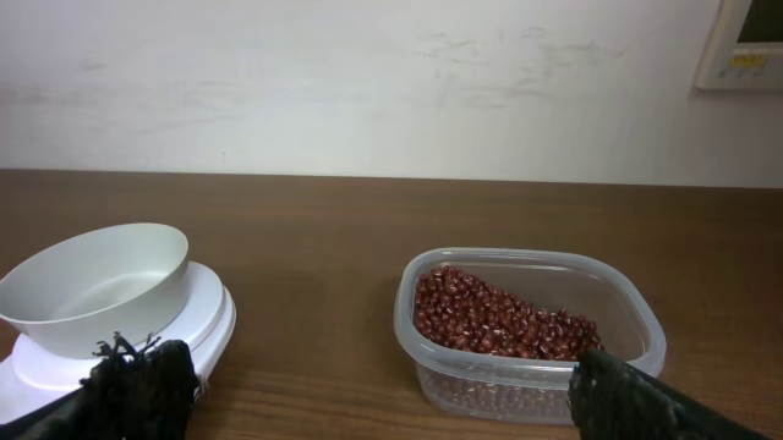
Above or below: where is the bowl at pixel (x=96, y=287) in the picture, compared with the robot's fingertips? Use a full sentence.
The bowl at pixel (x=96, y=287) appears above the robot's fingertips in the picture.
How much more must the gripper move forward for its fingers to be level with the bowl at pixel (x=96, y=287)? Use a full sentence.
Along where the gripper points, the separation between its tips and the bowl at pixel (x=96, y=287) is 20.2 centimeters.
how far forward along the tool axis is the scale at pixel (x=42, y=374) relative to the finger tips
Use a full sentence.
The forward offset of the scale at pixel (x=42, y=374) from the gripper's fingertips along the gripper's axis is 12.5 centimeters.
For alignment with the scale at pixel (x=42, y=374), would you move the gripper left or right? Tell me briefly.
The scale at pixel (x=42, y=374) lies to the gripper's left.
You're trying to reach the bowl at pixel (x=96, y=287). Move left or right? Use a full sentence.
To grasp the bowl at pixel (x=96, y=287), the jaws have to slide left.
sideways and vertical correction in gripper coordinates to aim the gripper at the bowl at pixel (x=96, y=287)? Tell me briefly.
Move 24.6 centimeters left and 11.8 centimeters down.
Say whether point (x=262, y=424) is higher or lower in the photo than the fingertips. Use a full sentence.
In the photo, point (x=262, y=424) appears lower than the fingertips.
